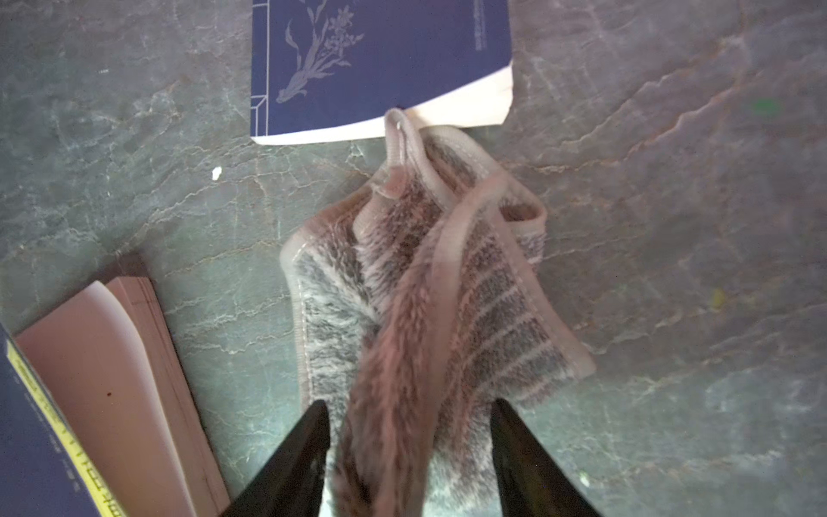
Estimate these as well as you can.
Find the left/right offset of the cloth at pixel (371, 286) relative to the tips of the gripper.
0.015 m left.
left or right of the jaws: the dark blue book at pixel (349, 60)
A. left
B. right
A
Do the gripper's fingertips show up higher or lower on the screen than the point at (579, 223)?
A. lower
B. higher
A
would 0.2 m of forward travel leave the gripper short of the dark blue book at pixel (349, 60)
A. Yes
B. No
B
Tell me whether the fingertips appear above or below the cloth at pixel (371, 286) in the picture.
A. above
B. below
B
